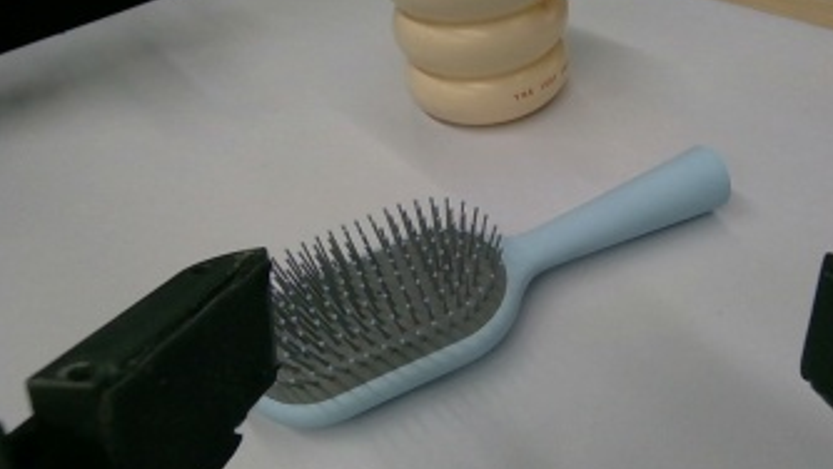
Guess the length of the handle. Report lengths in inches. A rough figure will do.

4

In this picture, how far from the camera is the hairbrush in inches? A rough figure will do.

8

